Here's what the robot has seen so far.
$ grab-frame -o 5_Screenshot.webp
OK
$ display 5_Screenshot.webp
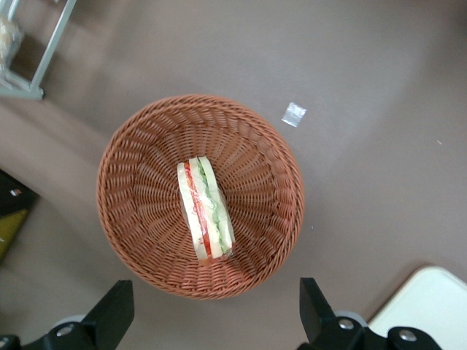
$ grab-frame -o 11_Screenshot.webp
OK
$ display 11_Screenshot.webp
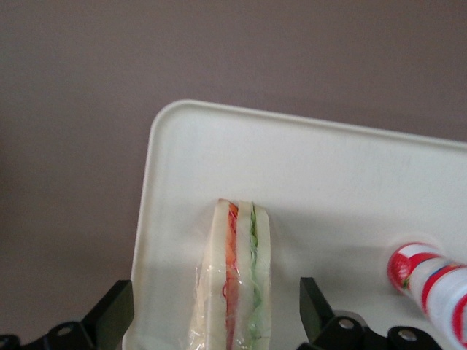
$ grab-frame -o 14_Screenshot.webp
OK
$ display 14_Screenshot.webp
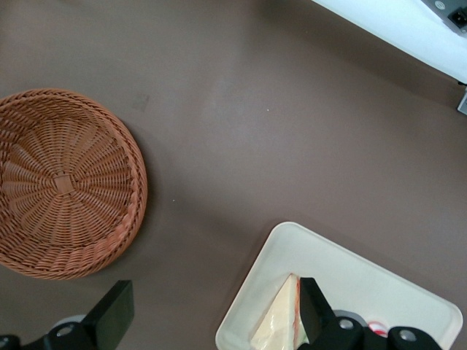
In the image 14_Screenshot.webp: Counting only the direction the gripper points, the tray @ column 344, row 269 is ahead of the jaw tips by 30.6 cm.
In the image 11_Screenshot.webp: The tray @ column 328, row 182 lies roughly 14.0 cm from the fingertips.
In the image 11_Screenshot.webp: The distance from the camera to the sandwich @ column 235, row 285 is 19.2 cm.
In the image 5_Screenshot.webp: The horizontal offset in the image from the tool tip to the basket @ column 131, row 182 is 14.8 cm left.
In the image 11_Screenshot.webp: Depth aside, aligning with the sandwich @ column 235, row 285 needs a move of 1.2 cm right and 2.4 cm down.
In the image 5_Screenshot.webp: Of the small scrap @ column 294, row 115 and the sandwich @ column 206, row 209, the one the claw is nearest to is the sandwich.
